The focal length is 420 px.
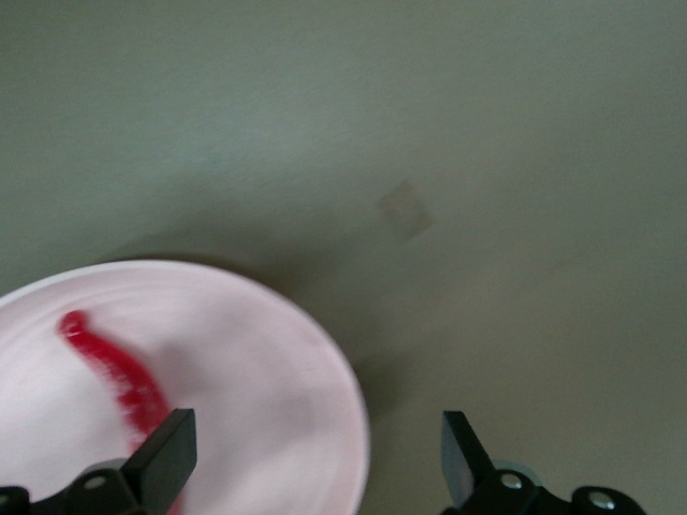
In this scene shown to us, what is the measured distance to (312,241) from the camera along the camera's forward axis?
0.214 m

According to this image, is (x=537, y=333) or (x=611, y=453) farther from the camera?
(x=611, y=453)

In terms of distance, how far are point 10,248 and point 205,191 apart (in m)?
0.086

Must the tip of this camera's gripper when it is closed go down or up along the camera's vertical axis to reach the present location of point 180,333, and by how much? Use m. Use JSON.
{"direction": "up", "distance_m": 0.028}

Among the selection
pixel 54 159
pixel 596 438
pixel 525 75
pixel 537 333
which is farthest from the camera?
pixel 596 438

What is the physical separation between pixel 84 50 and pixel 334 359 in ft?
0.575

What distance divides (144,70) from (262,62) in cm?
5.2

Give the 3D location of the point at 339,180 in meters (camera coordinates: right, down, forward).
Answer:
(-0.004, -0.042, 0.213)

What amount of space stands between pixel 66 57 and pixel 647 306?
14.12 inches

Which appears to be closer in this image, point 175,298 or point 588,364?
point 175,298

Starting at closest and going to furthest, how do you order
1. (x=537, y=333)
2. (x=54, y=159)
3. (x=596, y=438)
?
(x=54, y=159), (x=537, y=333), (x=596, y=438)

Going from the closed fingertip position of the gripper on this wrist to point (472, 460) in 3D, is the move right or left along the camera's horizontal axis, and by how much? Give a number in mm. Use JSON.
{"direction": "right", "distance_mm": 46}

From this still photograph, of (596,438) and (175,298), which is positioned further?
(596,438)

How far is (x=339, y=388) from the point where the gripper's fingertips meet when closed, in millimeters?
43

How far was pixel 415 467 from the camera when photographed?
0.247 m

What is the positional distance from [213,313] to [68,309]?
2.40 inches

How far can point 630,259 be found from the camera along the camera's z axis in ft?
0.886

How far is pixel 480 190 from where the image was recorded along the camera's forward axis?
0.235m

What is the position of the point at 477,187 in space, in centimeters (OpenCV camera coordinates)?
(7.4, -4.2, 23.4)

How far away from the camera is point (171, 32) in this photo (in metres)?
0.184

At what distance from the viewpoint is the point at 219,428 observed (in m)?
0.209

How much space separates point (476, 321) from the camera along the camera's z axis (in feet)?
0.805

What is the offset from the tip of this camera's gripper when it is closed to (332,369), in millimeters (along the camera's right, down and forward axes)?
(3, -10, 40)

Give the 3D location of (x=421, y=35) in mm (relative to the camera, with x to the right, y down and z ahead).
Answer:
(39, -117, 214)

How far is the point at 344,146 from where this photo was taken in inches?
8.32

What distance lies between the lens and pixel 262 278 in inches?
8.27

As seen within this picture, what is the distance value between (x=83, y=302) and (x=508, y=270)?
222mm
